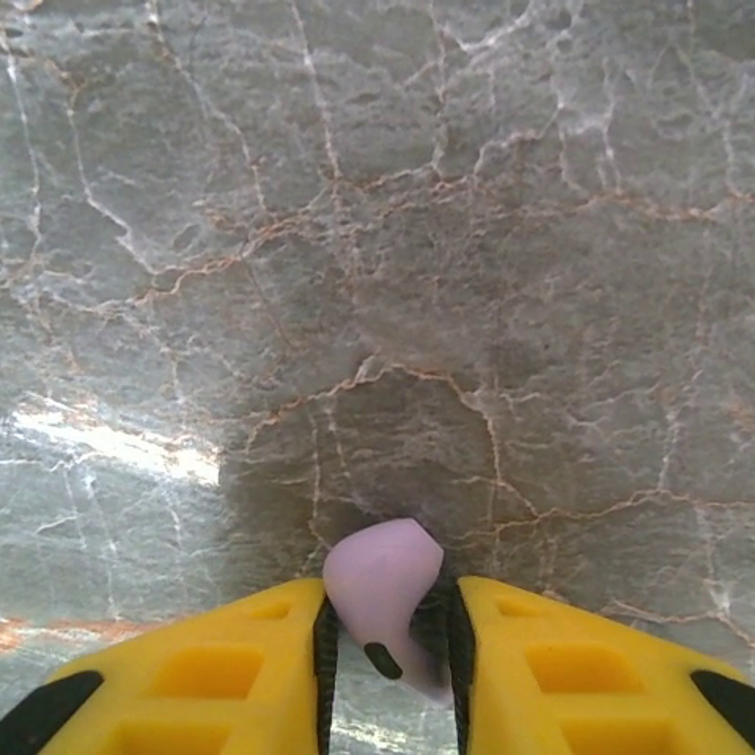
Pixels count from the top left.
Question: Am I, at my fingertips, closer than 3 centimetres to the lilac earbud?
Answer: yep

